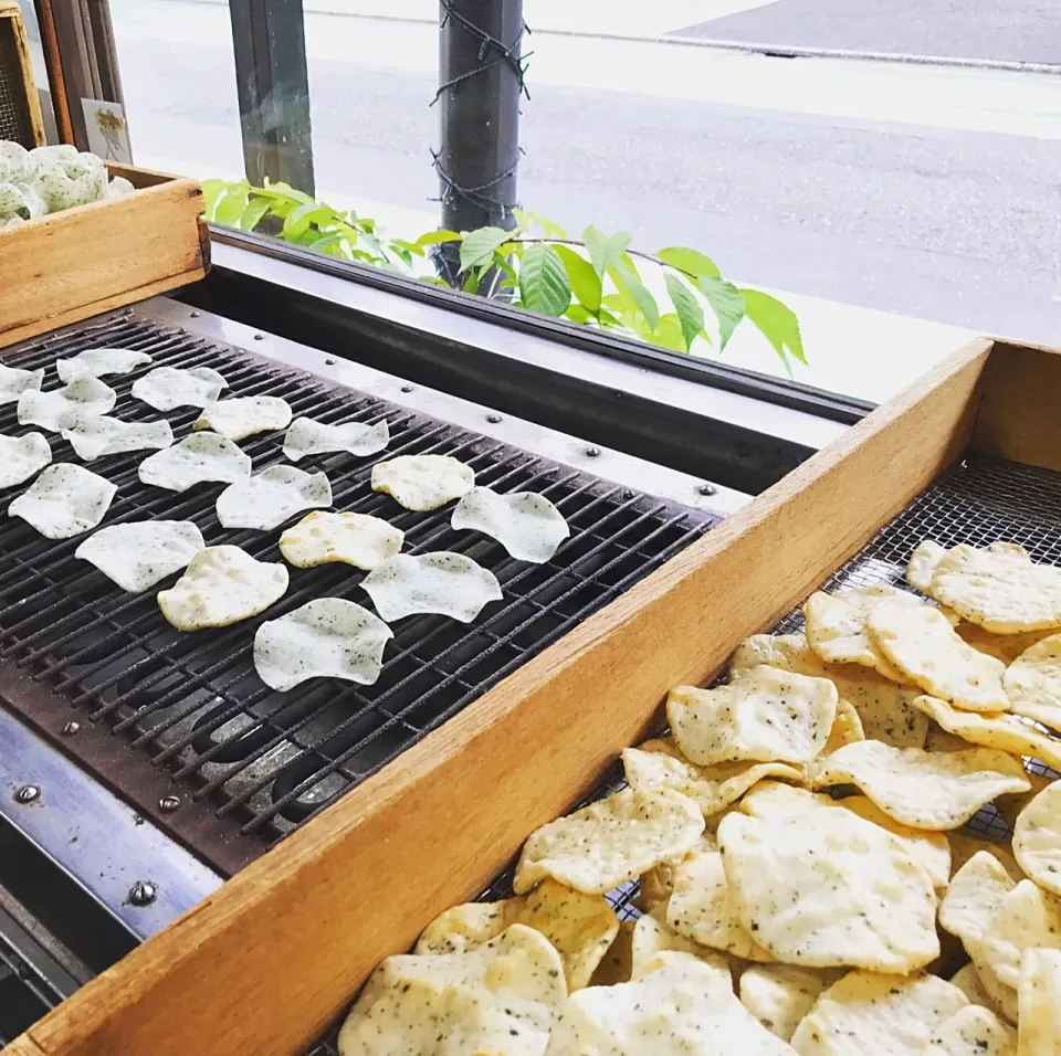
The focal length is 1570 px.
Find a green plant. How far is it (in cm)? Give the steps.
Location: (535, 268)
Edge pixels: (208, 198), (796, 326)
Size in pixels = √((796 - 208)² + (326 - 198)²) = 602 px
Actual size ≈ 55.1 cm
Distance from the camera = focal length × actual size / size in pixels = 1570 × 55.1 / 602 = 143.7 cm
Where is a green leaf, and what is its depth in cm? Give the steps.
Location: (775, 325)
Edge pixels: (743, 288), (805, 365)
Size in pixels = √((805 - 743)² + (365 - 288)²) = 99 px
Actual size ≈ 8.5 cm
Distance from the camera = focal length × actual size / size in pixels = 1570 × 8.5 / 99 = 134.8 cm
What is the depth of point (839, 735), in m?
0.906
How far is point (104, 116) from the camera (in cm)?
161.9
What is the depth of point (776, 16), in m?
1.325
